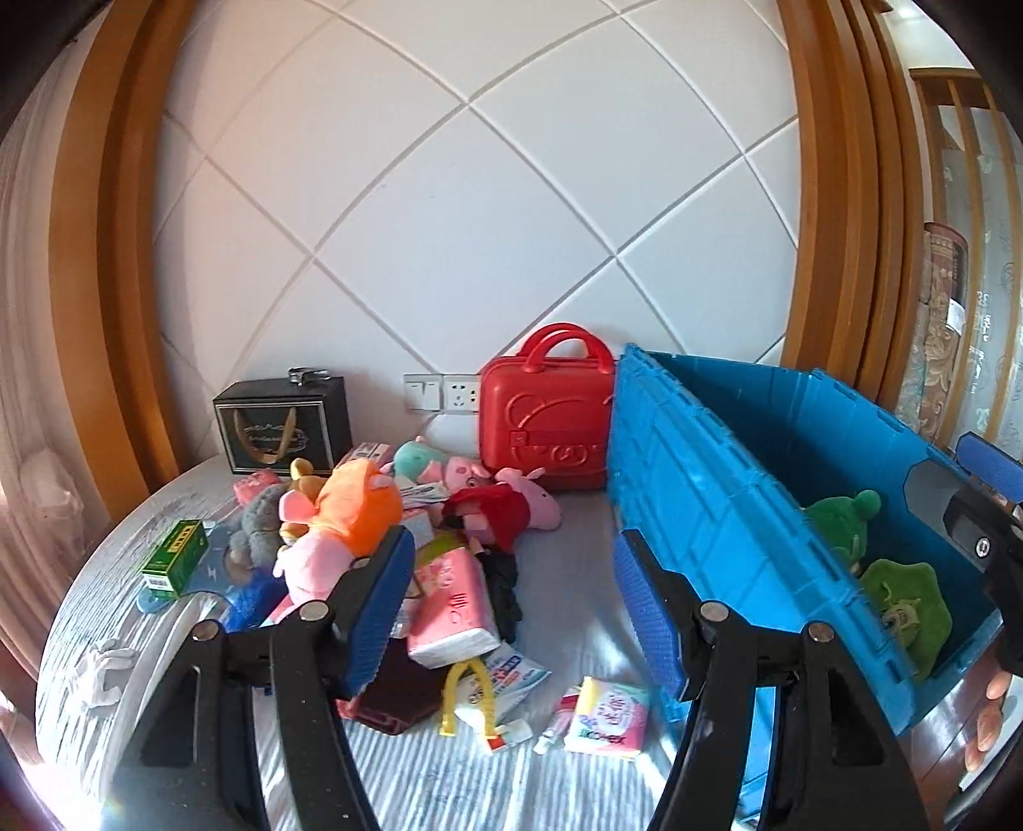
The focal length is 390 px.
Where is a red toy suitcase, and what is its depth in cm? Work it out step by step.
Pixel: (544, 422)
Edge pixels: (538, 468), (551, 324)
Apparent span = sqrt((551 - 538)**2 + (468 - 324)**2) = 145 px
True span ~ 25.5 cm
Distance = focal length * true span / apparent span = 390 * 25.5 / 145 = 68.6 cm
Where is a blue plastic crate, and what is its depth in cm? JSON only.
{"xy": [717, 486], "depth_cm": 26.5}
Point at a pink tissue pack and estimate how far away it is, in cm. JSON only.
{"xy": [448, 608], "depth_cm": 36.3}
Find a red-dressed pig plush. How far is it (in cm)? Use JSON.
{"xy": [506, 505], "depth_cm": 54.7}
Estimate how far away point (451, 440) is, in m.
0.837
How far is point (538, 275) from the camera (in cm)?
69.9
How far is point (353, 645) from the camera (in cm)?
6.8
